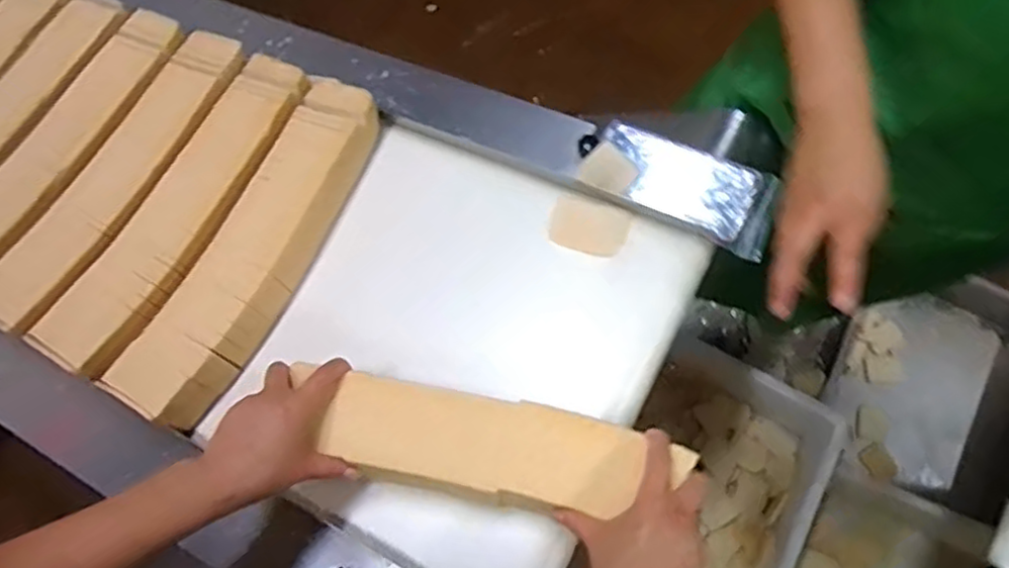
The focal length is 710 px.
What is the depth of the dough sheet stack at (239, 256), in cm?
71.8
